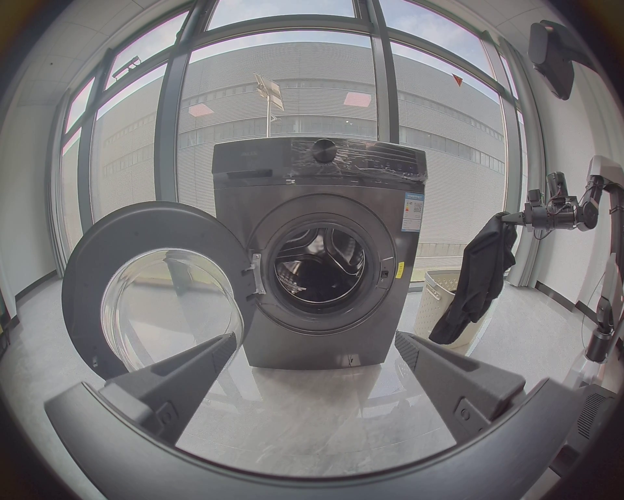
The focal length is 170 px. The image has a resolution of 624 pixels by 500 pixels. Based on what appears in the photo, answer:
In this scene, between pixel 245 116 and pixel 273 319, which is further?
pixel 245 116

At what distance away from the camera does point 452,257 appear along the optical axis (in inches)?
47.37

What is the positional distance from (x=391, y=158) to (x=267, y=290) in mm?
517

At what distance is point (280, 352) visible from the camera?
586 millimetres

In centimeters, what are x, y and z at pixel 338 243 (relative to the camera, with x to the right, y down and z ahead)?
(11.3, -2.7, 69.2)

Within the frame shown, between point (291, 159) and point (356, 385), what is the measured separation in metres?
0.827

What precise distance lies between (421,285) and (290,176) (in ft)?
4.429

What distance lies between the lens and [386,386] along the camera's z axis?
0.540 m

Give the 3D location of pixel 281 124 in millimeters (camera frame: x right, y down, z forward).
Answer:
(-184, -781, 898)

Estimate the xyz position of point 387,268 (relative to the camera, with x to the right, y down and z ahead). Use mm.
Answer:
(235, 57, 493)

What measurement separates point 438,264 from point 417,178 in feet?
3.890

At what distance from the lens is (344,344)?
0.577 metres

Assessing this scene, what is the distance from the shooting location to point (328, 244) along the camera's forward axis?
2.321ft

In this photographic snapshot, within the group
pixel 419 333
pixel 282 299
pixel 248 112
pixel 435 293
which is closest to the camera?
pixel 282 299

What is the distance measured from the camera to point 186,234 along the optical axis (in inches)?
11.20

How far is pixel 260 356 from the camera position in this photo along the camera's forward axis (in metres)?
0.599

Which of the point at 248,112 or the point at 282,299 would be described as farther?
the point at 248,112

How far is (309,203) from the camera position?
0.428 metres

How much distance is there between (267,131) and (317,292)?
99.7 centimetres

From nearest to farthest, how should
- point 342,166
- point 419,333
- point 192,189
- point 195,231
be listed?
1. point 195,231
2. point 342,166
3. point 419,333
4. point 192,189

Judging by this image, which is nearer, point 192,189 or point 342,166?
point 342,166

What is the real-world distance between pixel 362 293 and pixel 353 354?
293mm

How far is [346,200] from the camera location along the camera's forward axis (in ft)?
1.389
